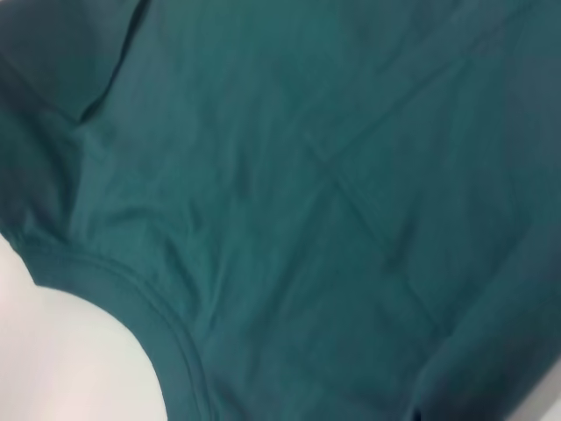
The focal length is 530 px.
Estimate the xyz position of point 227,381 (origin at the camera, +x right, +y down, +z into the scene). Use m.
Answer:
(-0.028, 0.081, 0.256)

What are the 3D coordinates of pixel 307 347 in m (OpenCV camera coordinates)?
(0.009, 0.060, 0.235)

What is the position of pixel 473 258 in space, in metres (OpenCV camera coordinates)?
(0.073, 0.018, 0.207)

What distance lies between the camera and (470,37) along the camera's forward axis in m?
0.233

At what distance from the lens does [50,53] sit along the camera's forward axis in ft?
1.236

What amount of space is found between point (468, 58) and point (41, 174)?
0.284 metres

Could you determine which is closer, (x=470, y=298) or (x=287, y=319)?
(x=470, y=298)

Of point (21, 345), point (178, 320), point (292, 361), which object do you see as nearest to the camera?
point (292, 361)

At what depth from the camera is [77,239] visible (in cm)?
34.3

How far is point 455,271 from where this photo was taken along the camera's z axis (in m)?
0.209

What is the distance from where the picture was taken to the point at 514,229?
202 millimetres

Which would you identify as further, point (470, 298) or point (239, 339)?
point (239, 339)

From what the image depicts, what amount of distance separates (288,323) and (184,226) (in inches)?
3.49

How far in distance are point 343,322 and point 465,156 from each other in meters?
0.086

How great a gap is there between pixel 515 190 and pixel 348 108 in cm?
8.9

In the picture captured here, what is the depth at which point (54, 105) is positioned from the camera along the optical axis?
1.239ft

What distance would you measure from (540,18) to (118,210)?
248mm

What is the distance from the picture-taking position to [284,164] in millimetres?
269

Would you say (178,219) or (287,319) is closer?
(287,319)

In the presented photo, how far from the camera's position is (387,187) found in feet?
0.766

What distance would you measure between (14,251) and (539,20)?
34.1cm

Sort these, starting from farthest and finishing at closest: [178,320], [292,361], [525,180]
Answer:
[178,320] → [292,361] → [525,180]

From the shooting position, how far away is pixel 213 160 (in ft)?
0.974
